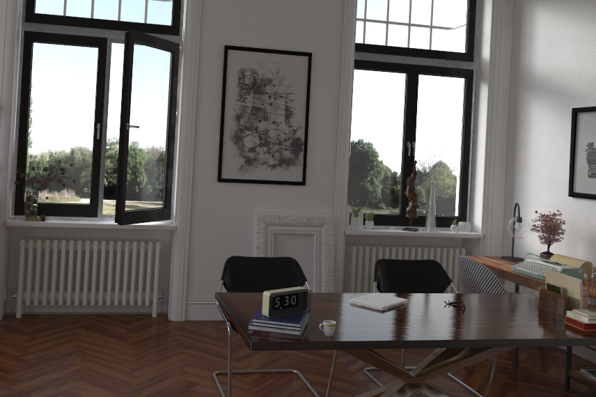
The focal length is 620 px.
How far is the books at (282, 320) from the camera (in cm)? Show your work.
Edge pixels: (253, 316), (308, 319)
Real size: about 28.7 cm
Size in pixels = sqrt((308 - 253)^2 + (319 - 316)^2) = 55 px
Depth = focal length * real size / size in pixels = 620 * 28.7 / 55 = 323.5 cm
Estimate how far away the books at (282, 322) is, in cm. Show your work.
Edge pixels: (251, 319), (307, 322)
Real size: about 29.6 cm
Size in pixels = sqrt((307 - 251)^2 + (322 - 319)^2) = 56 px
Depth = focal length * real size / size in pixels = 620 * 29.6 / 56 = 327.7 cm
